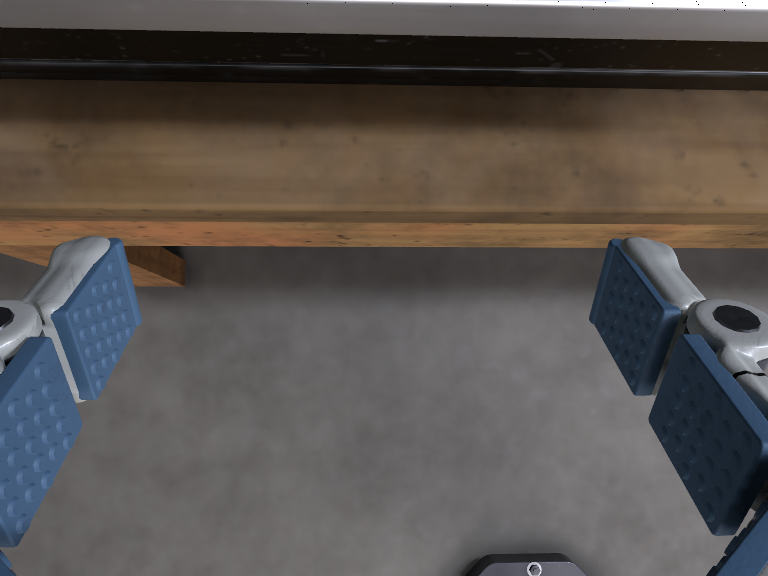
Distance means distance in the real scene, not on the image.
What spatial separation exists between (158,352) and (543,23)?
1.032m

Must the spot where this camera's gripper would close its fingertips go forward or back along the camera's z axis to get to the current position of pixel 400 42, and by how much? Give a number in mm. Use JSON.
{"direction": "forward", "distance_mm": 169}

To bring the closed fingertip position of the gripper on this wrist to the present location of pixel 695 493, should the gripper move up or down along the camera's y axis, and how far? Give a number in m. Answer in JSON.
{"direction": "down", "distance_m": 0.037}

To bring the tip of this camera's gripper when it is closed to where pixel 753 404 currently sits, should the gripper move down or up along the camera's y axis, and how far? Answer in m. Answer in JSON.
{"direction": "down", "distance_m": 0.020}

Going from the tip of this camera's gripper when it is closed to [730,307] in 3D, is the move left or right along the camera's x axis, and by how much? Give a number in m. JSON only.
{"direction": "right", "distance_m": 0.067}

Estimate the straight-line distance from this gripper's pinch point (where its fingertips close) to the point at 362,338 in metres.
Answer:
1.003

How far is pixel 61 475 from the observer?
1.087 meters

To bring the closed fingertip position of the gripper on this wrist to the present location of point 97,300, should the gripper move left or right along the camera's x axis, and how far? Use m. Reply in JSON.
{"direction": "left", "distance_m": 0.053}

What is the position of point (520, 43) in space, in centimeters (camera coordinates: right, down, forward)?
(7.0, -12.5, 31.0)

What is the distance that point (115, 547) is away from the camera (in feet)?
3.531

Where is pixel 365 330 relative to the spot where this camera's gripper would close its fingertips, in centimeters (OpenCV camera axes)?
(-3.1, 8.2, 100.0)

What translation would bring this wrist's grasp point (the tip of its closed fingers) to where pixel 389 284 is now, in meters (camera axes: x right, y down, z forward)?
(0.014, -0.004, 1.012)

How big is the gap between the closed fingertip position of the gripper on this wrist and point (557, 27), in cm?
15.2

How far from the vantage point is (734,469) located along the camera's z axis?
9.1cm

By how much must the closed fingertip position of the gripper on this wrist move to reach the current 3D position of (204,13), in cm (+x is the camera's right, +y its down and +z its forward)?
(-6.2, -9.8, 8.2)

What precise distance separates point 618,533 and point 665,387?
115.7cm

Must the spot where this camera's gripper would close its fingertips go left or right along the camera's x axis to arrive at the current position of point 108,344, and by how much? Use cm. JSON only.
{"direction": "left", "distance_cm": 5.3}

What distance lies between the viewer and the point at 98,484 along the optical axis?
3.567 ft

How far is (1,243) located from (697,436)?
55.4 cm

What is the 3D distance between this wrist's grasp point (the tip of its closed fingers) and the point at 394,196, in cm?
21.7
